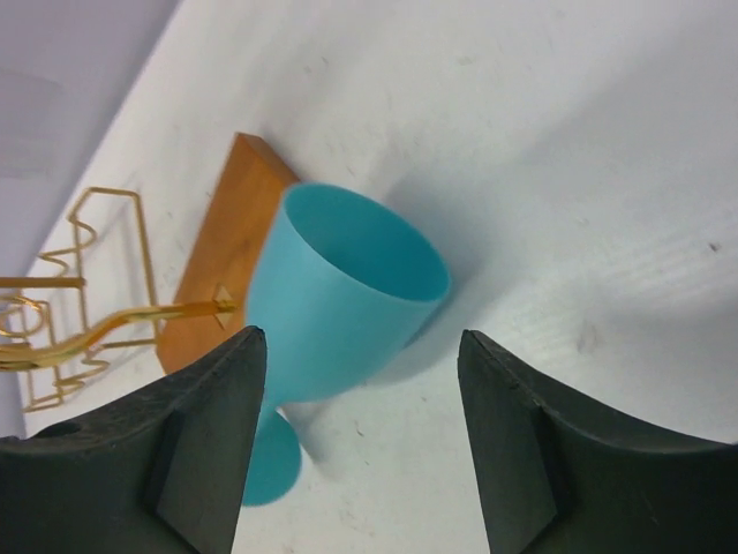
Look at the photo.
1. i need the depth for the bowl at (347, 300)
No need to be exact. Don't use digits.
nineteen centimetres
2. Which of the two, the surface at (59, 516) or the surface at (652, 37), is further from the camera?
the surface at (652, 37)
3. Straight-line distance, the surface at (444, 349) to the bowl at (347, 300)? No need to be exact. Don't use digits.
seven centimetres
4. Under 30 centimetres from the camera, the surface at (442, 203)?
yep
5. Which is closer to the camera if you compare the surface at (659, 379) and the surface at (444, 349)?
the surface at (659, 379)
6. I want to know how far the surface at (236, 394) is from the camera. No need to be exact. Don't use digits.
eleven centimetres
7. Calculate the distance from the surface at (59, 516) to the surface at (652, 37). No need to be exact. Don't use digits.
twenty-two centimetres
